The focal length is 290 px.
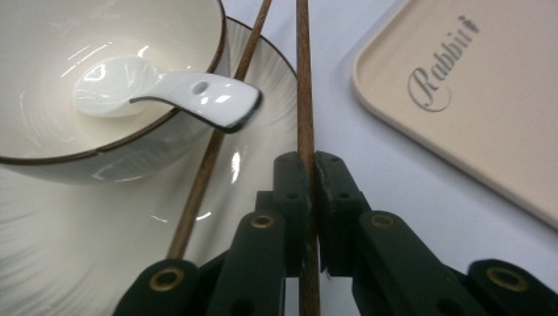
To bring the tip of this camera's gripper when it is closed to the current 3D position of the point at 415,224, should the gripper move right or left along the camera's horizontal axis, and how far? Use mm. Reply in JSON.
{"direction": "right", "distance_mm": 67}

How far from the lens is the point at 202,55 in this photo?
0.139 m

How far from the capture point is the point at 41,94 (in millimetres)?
139

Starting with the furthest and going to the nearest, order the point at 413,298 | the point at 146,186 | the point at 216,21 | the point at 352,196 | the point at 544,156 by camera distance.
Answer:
the point at 544,156, the point at 146,186, the point at 216,21, the point at 352,196, the point at 413,298

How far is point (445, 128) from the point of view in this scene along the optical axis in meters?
0.184

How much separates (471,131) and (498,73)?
0.191 ft

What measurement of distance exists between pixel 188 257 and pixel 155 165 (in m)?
0.050

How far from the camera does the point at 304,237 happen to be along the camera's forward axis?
0.078 meters

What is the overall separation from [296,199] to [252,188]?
0.269 feet

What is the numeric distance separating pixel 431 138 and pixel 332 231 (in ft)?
0.414

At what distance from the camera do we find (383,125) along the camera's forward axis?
18.5 centimetres

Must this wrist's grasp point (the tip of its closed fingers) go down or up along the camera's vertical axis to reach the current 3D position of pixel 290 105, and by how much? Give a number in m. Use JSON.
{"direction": "up", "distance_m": 0.037}

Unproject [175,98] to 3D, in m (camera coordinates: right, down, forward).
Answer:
(-0.034, -0.020, 0.093)

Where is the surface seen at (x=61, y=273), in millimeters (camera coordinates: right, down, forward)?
(-104, 55, 135)

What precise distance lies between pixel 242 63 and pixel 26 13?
0.104m

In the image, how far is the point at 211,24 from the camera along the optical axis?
0.422 ft

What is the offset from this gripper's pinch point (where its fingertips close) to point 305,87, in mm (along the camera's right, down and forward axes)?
(3, -41, 21)

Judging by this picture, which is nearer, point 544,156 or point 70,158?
point 70,158

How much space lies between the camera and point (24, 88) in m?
0.134

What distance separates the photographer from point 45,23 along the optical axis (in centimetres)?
13.8

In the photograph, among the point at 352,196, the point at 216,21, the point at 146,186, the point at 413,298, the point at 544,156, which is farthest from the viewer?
the point at 544,156

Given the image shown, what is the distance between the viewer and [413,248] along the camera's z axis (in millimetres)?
62

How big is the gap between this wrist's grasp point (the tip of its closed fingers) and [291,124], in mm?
55

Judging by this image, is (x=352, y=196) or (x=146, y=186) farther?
(x=146, y=186)

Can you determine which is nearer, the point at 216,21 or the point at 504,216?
the point at 216,21

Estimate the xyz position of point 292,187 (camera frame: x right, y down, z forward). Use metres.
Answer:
(0.004, 0.009, 0.084)

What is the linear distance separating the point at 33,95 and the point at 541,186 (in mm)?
281
